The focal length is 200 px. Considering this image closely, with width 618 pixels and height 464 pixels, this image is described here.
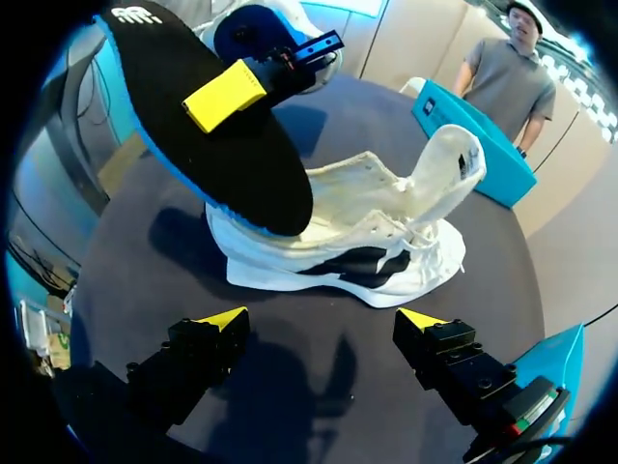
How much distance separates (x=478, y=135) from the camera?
0.28 m

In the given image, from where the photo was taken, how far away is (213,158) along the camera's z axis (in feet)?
0.25

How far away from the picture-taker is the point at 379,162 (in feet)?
0.48

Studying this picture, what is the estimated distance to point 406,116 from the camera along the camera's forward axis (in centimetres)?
51.0

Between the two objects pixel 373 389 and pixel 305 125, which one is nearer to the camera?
pixel 373 389

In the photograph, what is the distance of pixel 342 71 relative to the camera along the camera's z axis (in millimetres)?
1405

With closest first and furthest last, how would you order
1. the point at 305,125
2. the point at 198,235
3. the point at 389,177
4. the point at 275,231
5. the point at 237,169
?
the point at 237,169
the point at 275,231
the point at 389,177
the point at 198,235
the point at 305,125

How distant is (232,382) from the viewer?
14.2cm

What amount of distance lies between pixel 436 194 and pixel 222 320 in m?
0.17

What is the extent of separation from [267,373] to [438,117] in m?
0.63

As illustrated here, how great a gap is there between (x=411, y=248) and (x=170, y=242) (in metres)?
0.25

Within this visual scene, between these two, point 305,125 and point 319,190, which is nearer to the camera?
point 319,190

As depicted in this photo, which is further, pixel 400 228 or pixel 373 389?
pixel 373 389

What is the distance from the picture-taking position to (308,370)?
16.4 cm

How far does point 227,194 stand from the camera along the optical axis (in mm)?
81

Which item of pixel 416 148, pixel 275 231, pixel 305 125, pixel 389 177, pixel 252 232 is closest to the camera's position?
pixel 275 231

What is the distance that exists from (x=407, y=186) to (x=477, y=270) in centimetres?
24.1

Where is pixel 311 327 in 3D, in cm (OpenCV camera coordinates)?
(-1.1, 8.8, 18.7)

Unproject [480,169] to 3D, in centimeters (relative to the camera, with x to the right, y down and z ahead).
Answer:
(9.1, -3.9, 8.6)

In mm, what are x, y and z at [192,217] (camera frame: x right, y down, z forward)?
(-161, -24, 214)

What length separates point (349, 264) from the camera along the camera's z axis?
157 mm

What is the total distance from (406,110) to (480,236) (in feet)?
1.58

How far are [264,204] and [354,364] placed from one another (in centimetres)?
17.4
